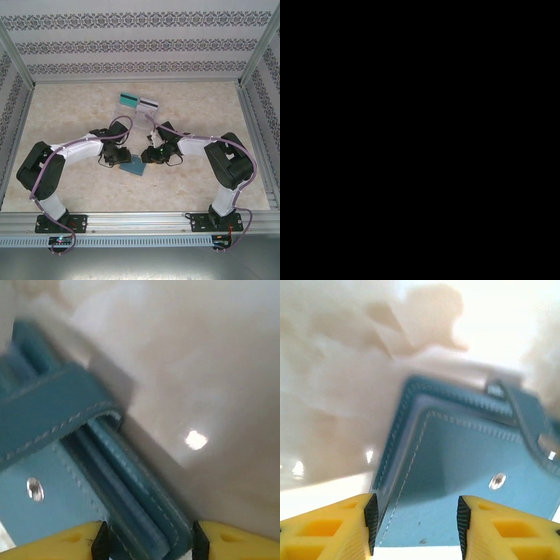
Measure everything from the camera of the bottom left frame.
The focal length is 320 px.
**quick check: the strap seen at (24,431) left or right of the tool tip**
left

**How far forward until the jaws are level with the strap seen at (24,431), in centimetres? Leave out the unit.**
0.9

